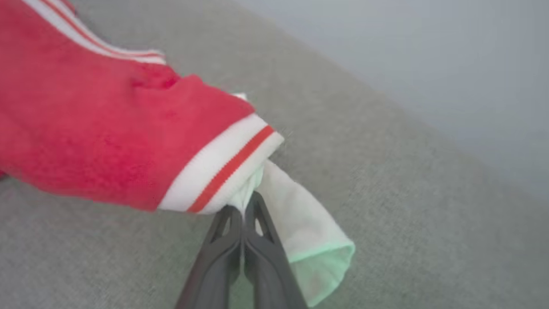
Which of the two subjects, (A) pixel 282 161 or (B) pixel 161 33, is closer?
(A) pixel 282 161

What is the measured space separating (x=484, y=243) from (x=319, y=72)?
180 millimetres

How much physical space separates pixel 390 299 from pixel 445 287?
0.125 ft

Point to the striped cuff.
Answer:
(222, 170)

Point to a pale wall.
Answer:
[416, 13]

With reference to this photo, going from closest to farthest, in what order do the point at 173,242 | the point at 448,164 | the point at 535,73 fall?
the point at 173,242
the point at 448,164
the point at 535,73

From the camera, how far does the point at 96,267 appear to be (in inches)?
5.19

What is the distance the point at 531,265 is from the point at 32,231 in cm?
30.7

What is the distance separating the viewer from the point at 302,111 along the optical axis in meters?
0.230

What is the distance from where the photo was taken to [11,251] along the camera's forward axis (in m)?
0.127

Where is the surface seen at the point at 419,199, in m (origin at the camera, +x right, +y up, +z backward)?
(0.099, -0.031, -0.204)

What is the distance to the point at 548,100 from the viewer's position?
317mm

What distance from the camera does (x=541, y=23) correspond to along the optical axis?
284 millimetres

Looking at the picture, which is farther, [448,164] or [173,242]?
[448,164]

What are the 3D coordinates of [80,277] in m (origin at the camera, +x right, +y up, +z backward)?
(-0.099, -0.062, -0.128)

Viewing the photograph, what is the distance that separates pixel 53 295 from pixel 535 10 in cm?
42.8

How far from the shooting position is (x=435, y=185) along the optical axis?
0.217 m

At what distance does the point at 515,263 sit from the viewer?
0.631 feet

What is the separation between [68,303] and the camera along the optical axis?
4.76 inches
